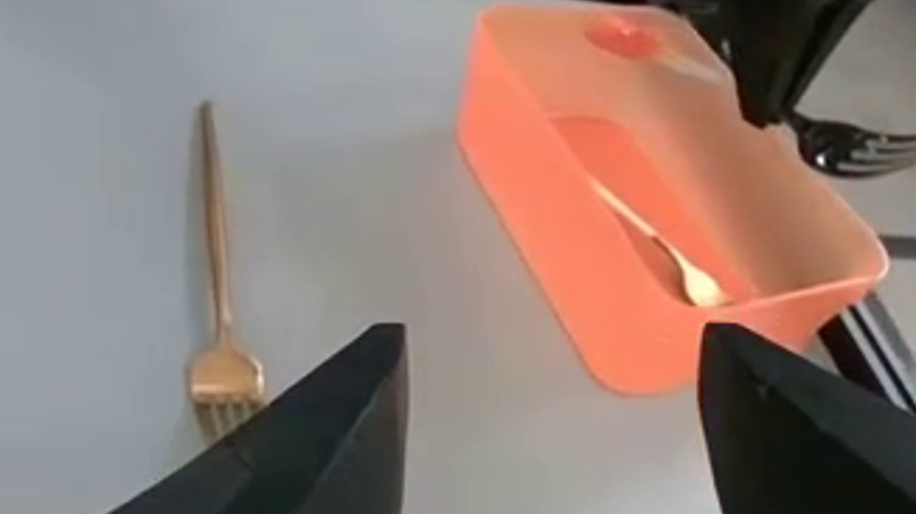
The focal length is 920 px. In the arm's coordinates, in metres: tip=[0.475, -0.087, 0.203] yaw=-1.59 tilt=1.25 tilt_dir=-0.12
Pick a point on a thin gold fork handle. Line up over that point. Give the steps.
Thin gold fork handle: pixel (209, 127)
Going straight down, the gripper lands: below the picture
Offset right in the picture ≈ -0.085 m
Offset up in the picture ≈ 0.257 m
Picture right, in the arm's axes = (cos(yaw), sin(yaw)) = (cos(-1.59), sin(-1.59)) = (-0.019, -1.000)
Picture up, in the arm's axes = (-sin(yaw), cos(yaw)) = (1.000, -0.019)
Move = offset right × picture right + offset up × picture up = -0.085 × (-0.019, -1.000) + 0.257 × (1.000, -0.019) = (0.259, 0.080) m
Target = tip + move = (0.475, -0.087) + (0.259, 0.080) = (0.734, -0.007) m
Distance to move = √(0.259² + 0.080²) = 0.271 m
Lined up already (within 0.02 m)? 0.271 ≥ 0.02, so no
